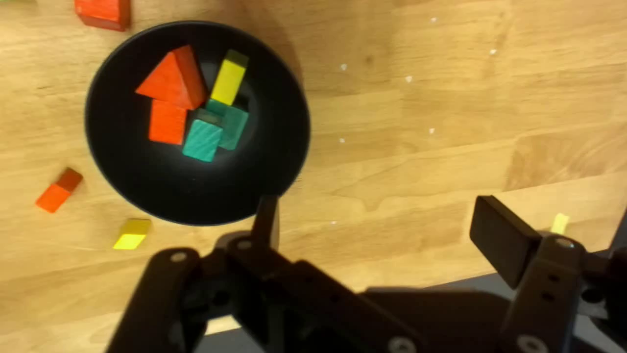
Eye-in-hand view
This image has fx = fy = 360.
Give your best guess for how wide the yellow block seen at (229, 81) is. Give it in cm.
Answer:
about 1.9 cm
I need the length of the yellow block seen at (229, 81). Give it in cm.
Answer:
about 4.4 cm
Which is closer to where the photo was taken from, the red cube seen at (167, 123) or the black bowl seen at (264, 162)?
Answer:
the red cube
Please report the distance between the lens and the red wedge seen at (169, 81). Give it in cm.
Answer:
about 27.7 cm
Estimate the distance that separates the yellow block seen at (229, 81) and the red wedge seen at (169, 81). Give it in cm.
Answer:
about 4.7 cm
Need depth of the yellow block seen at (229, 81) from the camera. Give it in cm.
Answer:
about 29.9 cm
